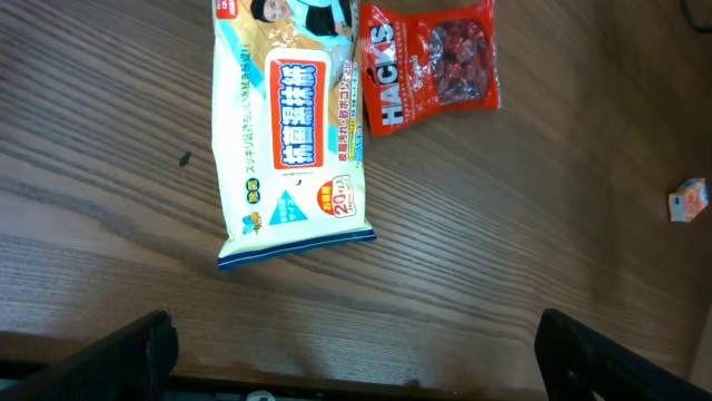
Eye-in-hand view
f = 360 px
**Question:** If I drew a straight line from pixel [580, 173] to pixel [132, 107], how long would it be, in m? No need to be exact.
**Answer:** 0.53 m

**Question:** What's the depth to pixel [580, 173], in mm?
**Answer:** 494 mm

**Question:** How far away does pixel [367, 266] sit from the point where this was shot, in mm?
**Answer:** 361 mm

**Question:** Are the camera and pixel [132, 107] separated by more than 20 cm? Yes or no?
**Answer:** yes

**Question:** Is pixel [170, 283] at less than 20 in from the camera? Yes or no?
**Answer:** yes

